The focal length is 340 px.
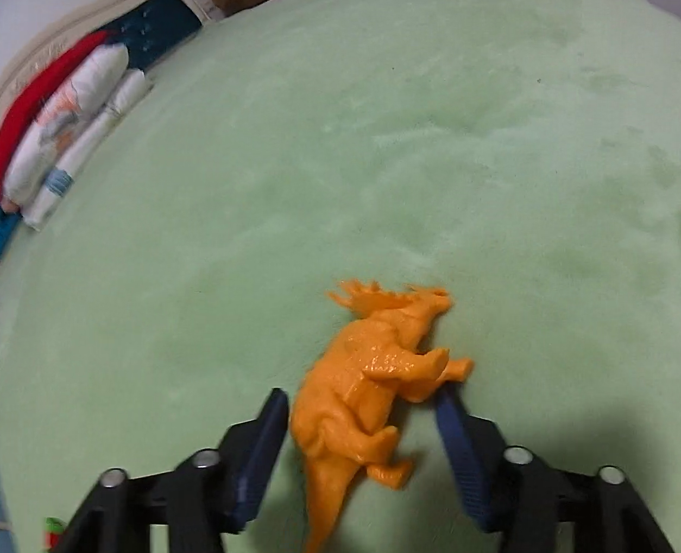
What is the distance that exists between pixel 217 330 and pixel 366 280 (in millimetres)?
82

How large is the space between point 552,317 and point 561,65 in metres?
0.214

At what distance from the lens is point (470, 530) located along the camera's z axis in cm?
7.7

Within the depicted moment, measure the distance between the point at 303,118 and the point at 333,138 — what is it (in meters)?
0.054

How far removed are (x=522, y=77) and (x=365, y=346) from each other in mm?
216

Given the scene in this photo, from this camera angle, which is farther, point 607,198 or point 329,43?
point 329,43

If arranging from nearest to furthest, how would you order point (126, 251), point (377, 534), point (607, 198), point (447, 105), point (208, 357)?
point (377, 534), point (607, 198), point (208, 357), point (447, 105), point (126, 251)

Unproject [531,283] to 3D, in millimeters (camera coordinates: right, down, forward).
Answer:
(71, 1, 110)

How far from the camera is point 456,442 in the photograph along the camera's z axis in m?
0.079

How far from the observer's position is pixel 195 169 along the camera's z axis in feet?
0.916

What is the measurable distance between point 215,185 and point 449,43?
0.797ft

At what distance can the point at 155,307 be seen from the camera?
197 millimetres

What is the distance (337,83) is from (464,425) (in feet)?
0.925

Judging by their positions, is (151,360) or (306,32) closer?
(151,360)

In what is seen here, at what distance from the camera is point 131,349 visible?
187mm

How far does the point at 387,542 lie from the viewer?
3.29 inches

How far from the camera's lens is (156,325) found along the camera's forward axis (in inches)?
7.39

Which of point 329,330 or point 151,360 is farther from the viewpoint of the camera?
point 151,360

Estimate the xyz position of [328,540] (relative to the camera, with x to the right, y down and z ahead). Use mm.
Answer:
(-6, 92, 90)

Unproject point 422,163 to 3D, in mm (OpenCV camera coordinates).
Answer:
(42, -61, 166)

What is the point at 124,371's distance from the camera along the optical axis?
180 mm

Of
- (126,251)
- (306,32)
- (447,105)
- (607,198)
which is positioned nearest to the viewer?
(607,198)

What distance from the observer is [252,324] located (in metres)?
0.155
